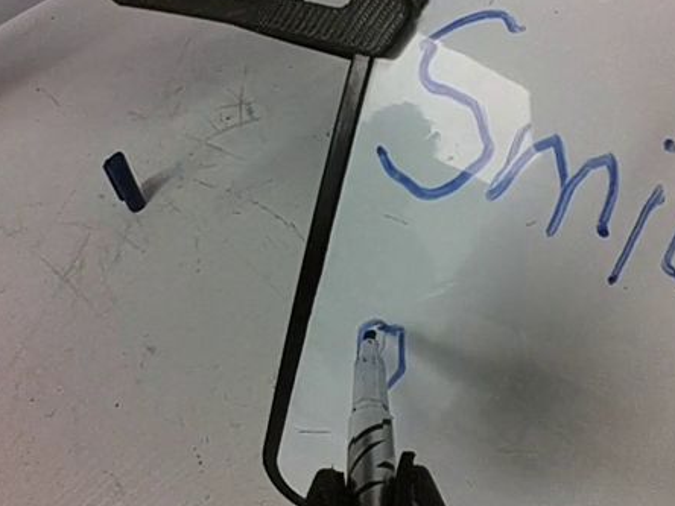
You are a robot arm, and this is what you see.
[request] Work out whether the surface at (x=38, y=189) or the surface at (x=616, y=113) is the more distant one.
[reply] surface at (x=38, y=189)
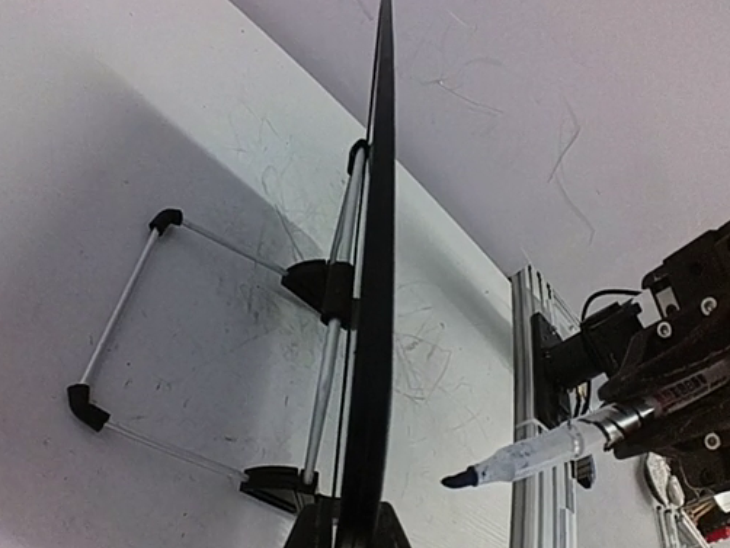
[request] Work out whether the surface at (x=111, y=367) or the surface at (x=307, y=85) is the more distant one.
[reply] surface at (x=307, y=85)
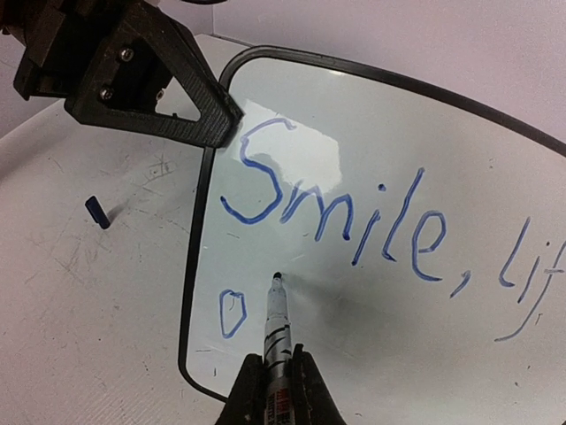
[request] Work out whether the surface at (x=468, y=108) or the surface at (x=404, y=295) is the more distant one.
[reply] surface at (x=404, y=295)
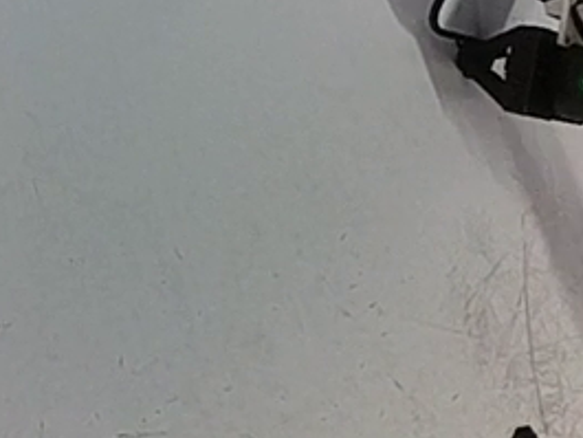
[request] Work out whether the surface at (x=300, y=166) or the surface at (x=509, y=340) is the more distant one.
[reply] surface at (x=509, y=340)
